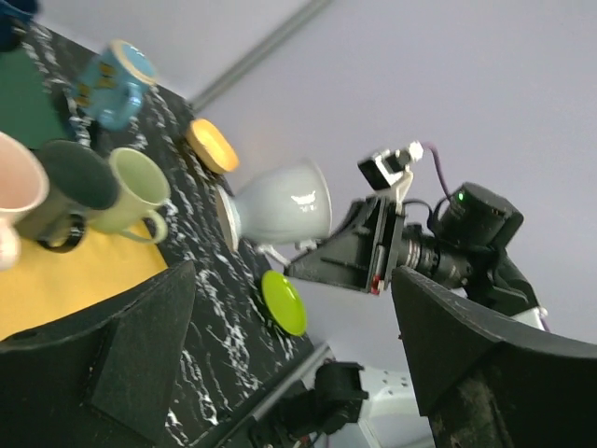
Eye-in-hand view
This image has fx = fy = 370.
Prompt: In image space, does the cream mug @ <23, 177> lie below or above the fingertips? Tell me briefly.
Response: In the photo, the cream mug @ <23, 177> is above the fingertips.

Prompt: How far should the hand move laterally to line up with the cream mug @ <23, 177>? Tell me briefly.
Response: 25.8 cm to the left, approximately.

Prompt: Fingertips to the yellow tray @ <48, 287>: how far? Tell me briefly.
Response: About 35.7 cm.

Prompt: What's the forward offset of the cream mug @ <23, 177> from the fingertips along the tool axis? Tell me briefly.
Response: About 17.0 cm along the axis.

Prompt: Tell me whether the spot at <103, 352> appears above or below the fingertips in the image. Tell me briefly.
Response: The spot at <103, 352> appears below the fingertips in the image.

